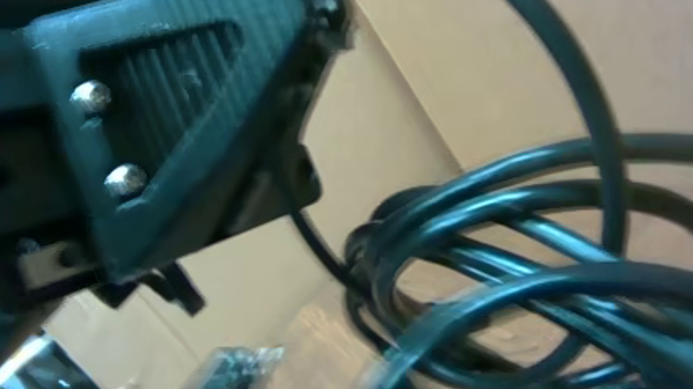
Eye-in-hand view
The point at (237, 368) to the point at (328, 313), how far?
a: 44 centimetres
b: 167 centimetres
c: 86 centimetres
c: 86 centimetres

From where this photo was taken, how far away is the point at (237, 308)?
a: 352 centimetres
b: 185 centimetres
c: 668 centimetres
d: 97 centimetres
d: 97 centimetres

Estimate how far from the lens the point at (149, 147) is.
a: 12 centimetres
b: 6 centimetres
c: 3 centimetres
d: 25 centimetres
a: 12 centimetres

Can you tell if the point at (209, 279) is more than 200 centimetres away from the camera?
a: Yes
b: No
b: No

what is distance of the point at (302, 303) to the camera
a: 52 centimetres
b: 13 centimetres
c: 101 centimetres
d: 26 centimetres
c: 101 centimetres

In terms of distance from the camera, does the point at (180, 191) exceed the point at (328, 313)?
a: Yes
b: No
b: No

